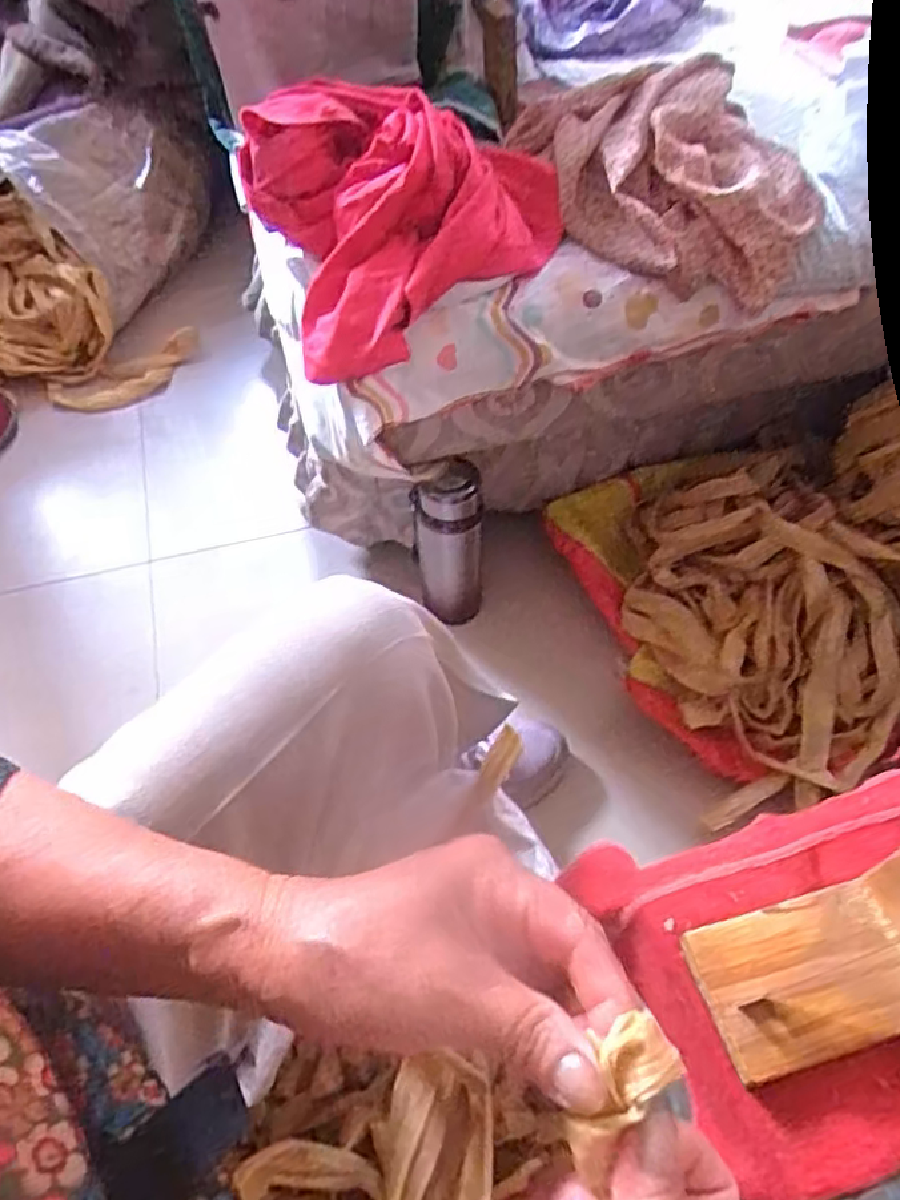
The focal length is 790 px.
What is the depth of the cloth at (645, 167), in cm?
69.9
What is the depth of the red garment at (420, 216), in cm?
65.5
